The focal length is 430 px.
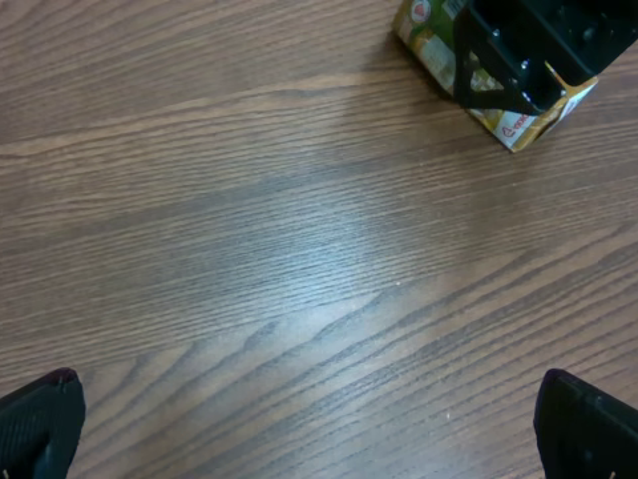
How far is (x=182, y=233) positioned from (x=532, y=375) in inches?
9.28

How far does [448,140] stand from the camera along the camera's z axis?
0.311 meters

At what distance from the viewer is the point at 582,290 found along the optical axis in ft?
0.943

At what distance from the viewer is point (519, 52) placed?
8.48 inches

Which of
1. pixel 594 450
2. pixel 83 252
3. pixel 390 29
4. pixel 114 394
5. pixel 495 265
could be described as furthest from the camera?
pixel 390 29

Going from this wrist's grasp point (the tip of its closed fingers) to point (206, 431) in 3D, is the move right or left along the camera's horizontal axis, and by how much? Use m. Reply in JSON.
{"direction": "left", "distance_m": 0.060}

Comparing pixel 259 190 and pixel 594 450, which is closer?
pixel 594 450

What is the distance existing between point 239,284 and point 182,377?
0.210 feet

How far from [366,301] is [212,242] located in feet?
0.344

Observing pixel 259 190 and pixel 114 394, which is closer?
pixel 114 394

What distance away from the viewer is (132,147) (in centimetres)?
28.9

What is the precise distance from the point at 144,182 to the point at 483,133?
23.9 centimetres

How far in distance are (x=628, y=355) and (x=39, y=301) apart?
369mm

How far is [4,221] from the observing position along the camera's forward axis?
26.7 cm

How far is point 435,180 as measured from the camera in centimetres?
30.1

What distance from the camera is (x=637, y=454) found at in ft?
0.207

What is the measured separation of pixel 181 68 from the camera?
1.014 feet

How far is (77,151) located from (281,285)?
6.52 inches

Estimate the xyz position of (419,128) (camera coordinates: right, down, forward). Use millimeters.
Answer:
(71, -79, 311)

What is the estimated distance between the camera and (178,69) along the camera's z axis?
30.9 centimetres

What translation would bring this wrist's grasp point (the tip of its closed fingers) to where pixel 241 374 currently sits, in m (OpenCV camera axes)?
(-0.041, 0.046, 0.159)

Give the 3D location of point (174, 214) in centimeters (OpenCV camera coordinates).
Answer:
(-9.4, -1.6, 27.8)

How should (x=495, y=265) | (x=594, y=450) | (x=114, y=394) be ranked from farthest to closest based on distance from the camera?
1. (x=495, y=265)
2. (x=114, y=394)
3. (x=594, y=450)

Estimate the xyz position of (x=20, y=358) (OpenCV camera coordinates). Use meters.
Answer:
(-0.176, 0.070, 0.245)

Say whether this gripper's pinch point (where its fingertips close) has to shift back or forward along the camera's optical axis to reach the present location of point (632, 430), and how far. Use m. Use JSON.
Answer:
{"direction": "back", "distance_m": 0.028}

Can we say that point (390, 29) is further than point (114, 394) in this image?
Yes

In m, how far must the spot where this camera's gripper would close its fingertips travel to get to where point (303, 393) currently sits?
0.169
